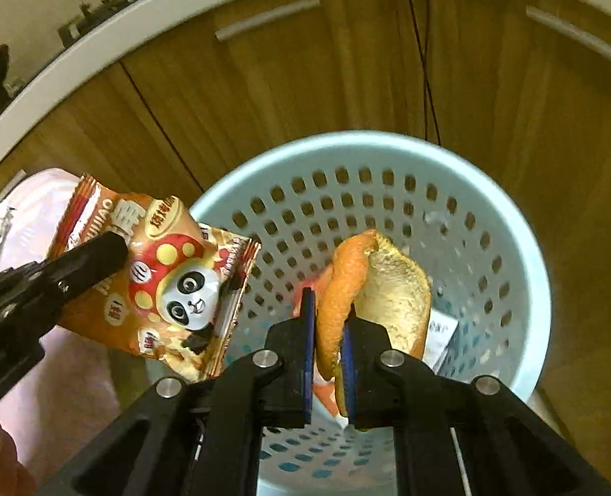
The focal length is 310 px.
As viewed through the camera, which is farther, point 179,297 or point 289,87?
point 289,87

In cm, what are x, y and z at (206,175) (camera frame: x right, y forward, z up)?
(-16.4, 48.2, 11.7)

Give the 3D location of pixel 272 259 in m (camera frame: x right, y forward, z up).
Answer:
(-0.035, 0.322, -0.012)

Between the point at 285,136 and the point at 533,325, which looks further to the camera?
the point at 285,136

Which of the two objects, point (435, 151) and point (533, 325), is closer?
point (533, 325)

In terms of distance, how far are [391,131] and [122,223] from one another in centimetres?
52.3

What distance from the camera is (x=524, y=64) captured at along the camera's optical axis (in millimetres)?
254

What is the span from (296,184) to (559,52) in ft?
1.06

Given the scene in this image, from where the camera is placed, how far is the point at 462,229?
223mm

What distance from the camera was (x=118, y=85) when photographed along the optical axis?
31.3 cm

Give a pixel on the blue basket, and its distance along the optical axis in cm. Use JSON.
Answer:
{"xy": [520, 249], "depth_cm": 15.5}

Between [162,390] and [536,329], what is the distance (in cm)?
17.0

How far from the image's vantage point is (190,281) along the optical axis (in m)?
0.14

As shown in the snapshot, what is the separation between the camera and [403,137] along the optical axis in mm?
228

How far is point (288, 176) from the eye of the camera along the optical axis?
268 millimetres

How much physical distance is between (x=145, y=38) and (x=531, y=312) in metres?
0.45

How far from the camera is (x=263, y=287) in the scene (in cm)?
32.9

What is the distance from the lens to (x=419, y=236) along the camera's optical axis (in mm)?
285
